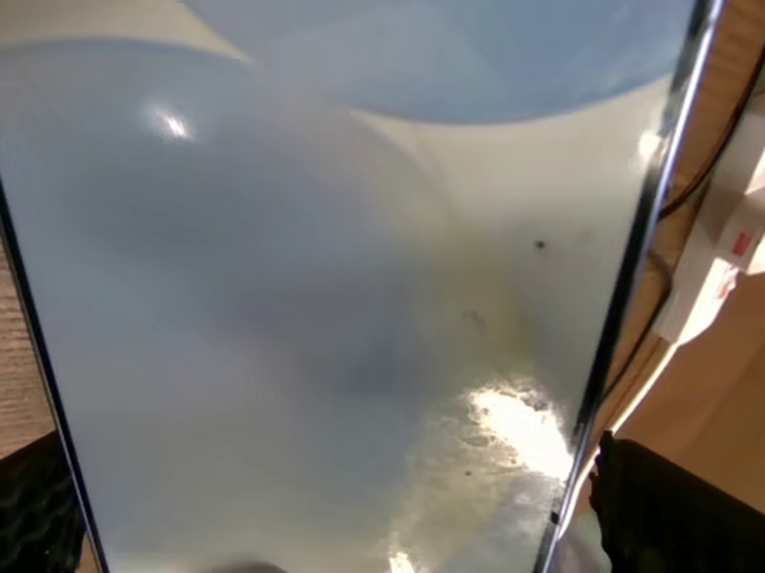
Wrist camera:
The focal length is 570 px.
Q: With the white adapter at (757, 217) fixed, is moving the gripper to the right what it would take to align them? Return a boolean.
A: True
Q: The white adapter stays put; if you carried the phone there, would you move it right or left across the image?
A: Right
Q: Moving forward 10 centimeters, would the gripper's fingertips go farther than the white adapter? Return a boolean.
A: False
Q: How does the phone compare with the white adapter in distance from the camera? Answer farther or closer.
A: Closer
Q: which way vertically in the image should the gripper go to back away from the phone, down or up?
A: Down
